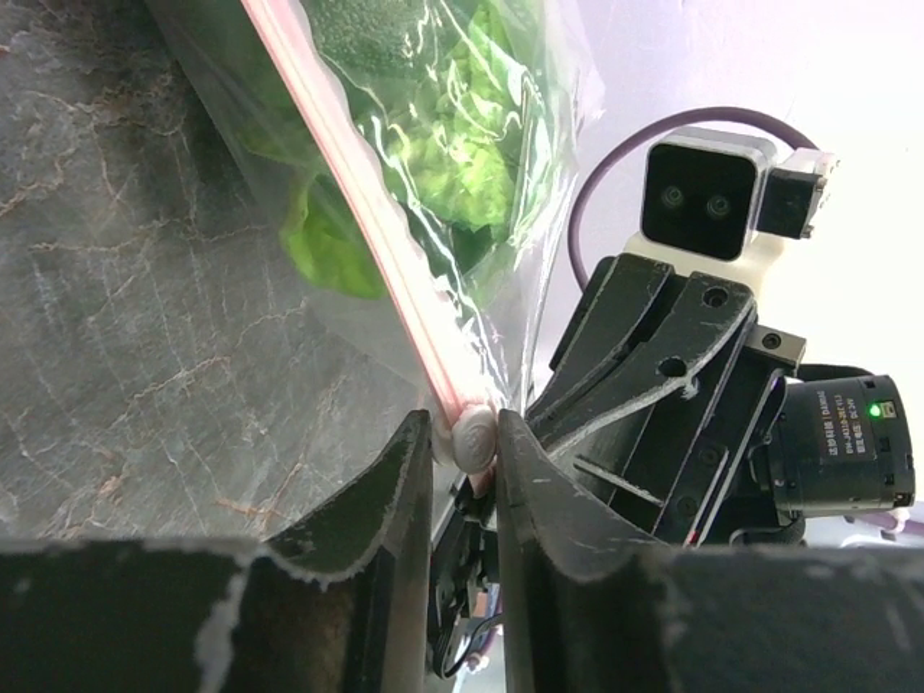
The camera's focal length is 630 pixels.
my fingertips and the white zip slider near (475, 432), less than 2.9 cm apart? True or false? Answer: true
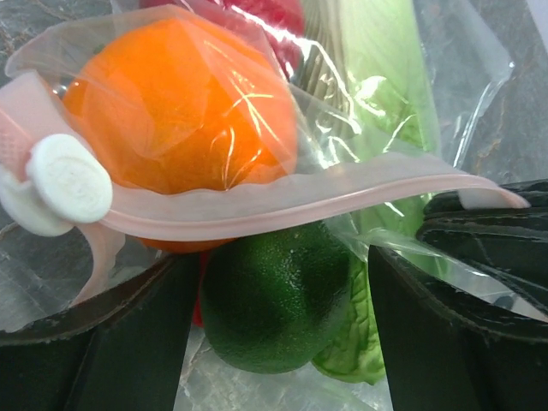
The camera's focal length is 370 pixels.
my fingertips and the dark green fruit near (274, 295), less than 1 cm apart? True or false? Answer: false
